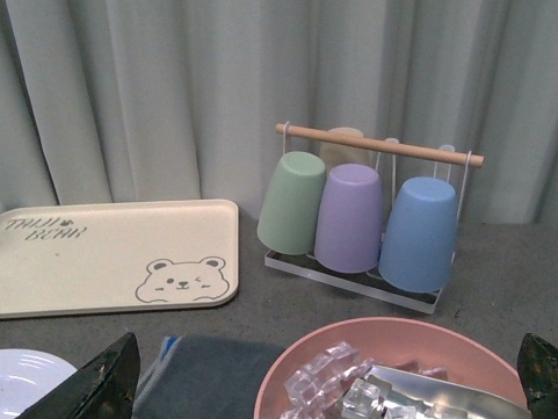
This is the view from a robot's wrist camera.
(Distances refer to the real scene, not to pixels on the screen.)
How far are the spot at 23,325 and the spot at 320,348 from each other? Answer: Around 0.370 m.
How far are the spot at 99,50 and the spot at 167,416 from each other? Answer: Around 0.509 m.
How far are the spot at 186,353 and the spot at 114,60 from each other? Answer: Around 0.427 m.
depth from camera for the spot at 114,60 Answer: Around 0.659 m.
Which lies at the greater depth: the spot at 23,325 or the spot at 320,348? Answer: The spot at 23,325.
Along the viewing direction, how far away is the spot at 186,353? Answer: Around 0.462 m.
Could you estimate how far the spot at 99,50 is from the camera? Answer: Around 0.663 m.
